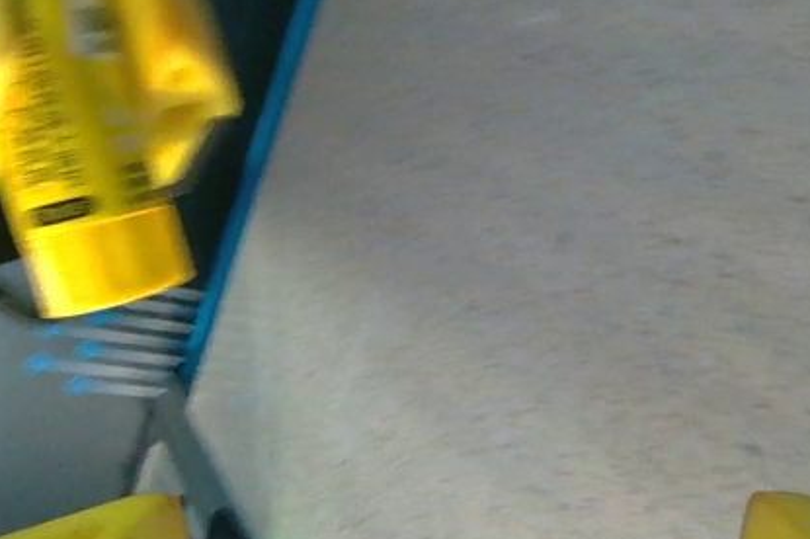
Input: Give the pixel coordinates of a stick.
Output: column 41, row 104
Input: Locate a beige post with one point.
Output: Not visible.
